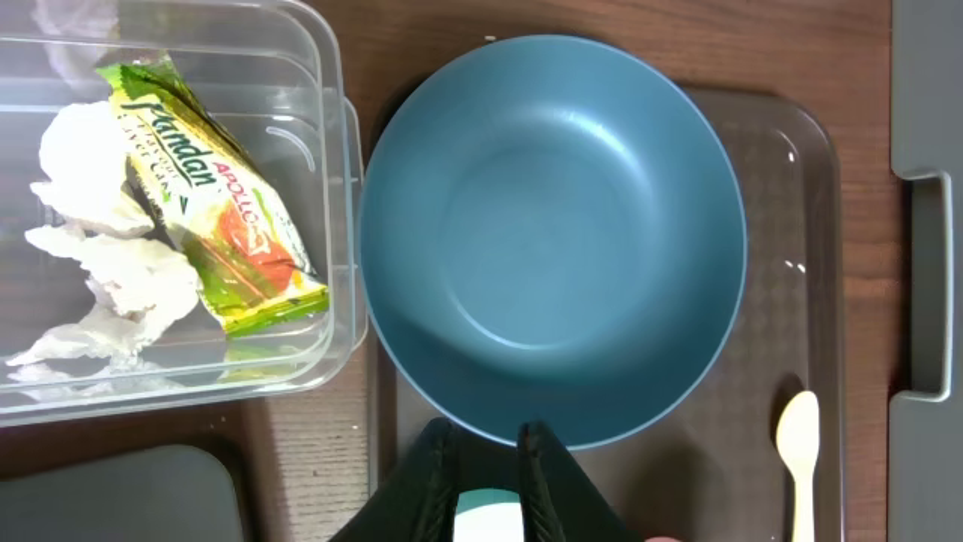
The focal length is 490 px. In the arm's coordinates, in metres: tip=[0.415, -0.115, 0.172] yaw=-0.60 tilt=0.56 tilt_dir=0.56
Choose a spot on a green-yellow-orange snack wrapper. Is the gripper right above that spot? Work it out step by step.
Green-yellow-orange snack wrapper: at (215, 202)
Where the gripper would land: (410, 359)
Error right in the image: about -0.090 m
Error up in the image: about 0.072 m
Image right, in the arm's axes = (cos(yaw), sin(yaw)) = (cos(-0.60), sin(-0.60)) = (0.825, -0.565)
Image up, in the arm's axes = (-sin(yaw), cos(yaw)) = (0.565, 0.825)
Move = error right * image right + error up * image up = -0.090 * (0.825, -0.565) + 0.072 * (0.565, 0.825) = (-0.034, 0.110) m
Target = tip + move = (0.415, -0.115) + (-0.034, 0.110) = (0.381, -0.005) m
Distance to move = sqrt((-0.034)^2 + 0.110^2) = 0.115 m
Lined up (within 0.02 m)? 0.115 >= 0.02, so no
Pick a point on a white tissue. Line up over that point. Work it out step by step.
White tissue: at (82, 142)
Where the gripper would land: (410, 359)
Error right in the image: about -0.138 m
Error up in the image: about 0.091 m
Image right, in the arm's axes = (cos(yaw), sin(yaw)) = (cos(-0.60), sin(-0.60)) = (0.825, -0.565)
Image up, in the arm's axes = (-sin(yaw), cos(yaw)) = (0.565, 0.825)
Move = error right * image right + error up * image up = -0.138 * (0.825, -0.565) + 0.091 * (0.565, 0.825) = (-0.062, 0.153) m
Target = tip + move = (0.415, -0.115) + (-0.062, 0.153) = (0.353, 0.038) m
Distance to move = sqrt((-0.062)^2 + 0.153^2) = 0.165 m
Lined up before moving (within 0.02 m)? 0.165 >= 0.02, so no
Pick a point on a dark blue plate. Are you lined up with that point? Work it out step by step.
Dark blue plate: at (552, 241)
Where the gripper would land: (410, 359)
Error right in the image: about 0.085 m
Error up in the image: about 0.062 m
Image right, in the arm's axes = (cos(yaw), sin(yaw)) = (cos(-0.60), sin(-0.60)) = (0.825, -0.565)
Image up, in the arm's axes = (-sin(yaw), cos(yaw)) = (0.565, 0.825)
Move = error right * image right + error up * image up = 0.085 * (0.825, -0.565) + 0.062 * (0.565, 0.825) = (0.105, 0.003) m
Target = tip + move = (0.415, -0.115) + (0.105, 0.003) = (0.520, -0.112) m
Distance to move = sqrt(0.105^2 + 0.003^2) = 0.105 m
Lined up (within 0.02 m)? 0.105 >= 0.02, so no
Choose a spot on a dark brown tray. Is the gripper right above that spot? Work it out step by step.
Dark brown tray: at (689, 479)
Where the gripper would land: (410, 359)
Error right in the image: about 0.179 m
Error up in the image: about -0.083 m
Image right, in the arm's axes = (cos(yaw), sin(yaw)) = (cos(-0.60), sin(-0.60)) = (0.825, -0.565)
Image up, in the arm's axes = (-sin(yaw), cos(yaw)) = (0.565, 0.825)
Move = error right * image right + error up * image up = 0.179 * (0.825, -0.565) + (-0.083) * (0.565, 0.825) = (0.101, -0.170) m
Target = tip + move = (0.415, -0.115) + (0.101, -0.170) = (0.516, -0.285) m
Distance to move = sqrt(0.101^2 + (-0.170)^2) = 0.198 m
Lined up (within 0.02 m)? 0.198 >= 0.02, so no
